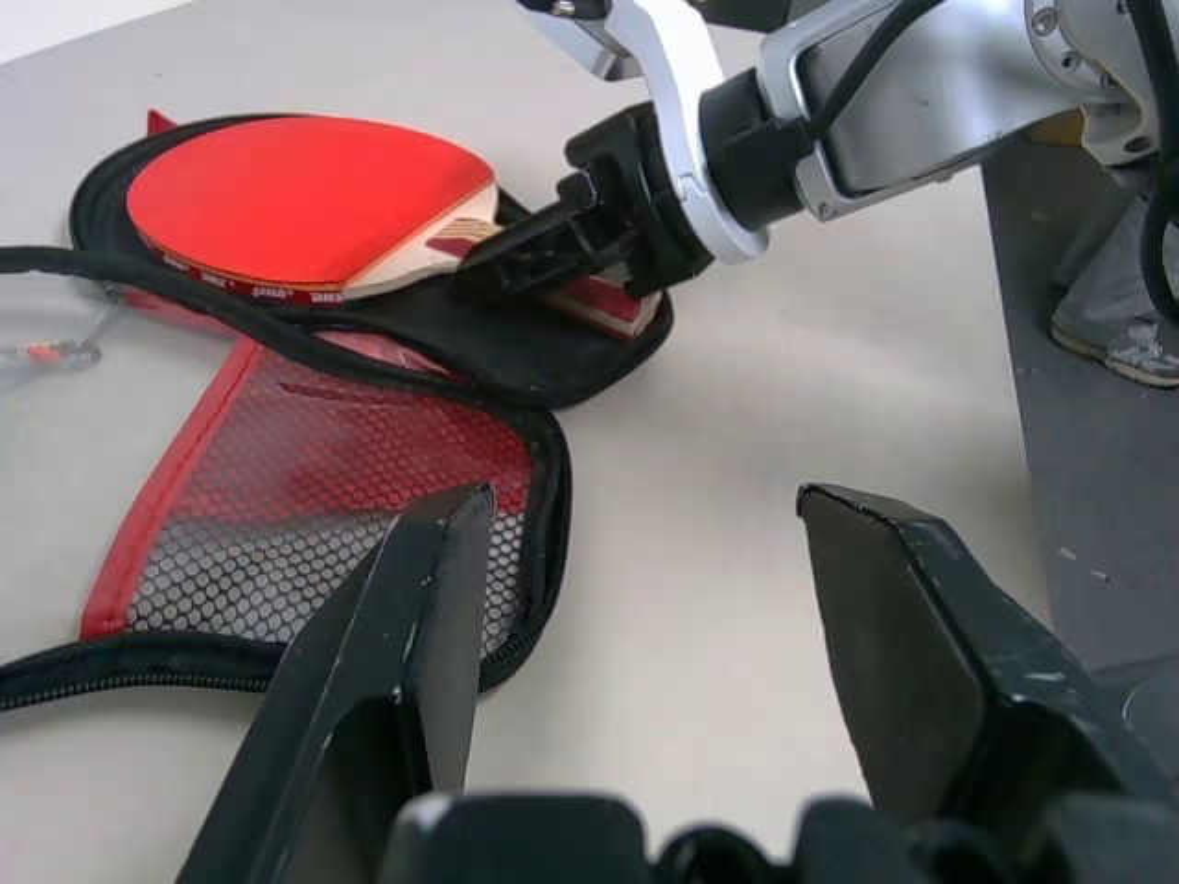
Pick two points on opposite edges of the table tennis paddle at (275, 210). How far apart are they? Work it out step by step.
Actual size: about 15.6 cm
Opposite edges: (129, 210), (494, 210)
Size in the image = 494 - 129 = 365 px
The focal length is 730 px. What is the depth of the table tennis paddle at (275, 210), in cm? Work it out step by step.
Depth = focal length * actual size / size in the image = 730 * 15.6 / 365 = 31.2 cm
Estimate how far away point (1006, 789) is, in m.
0.064
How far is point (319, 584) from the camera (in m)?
0.199
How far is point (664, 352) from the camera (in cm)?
29.1
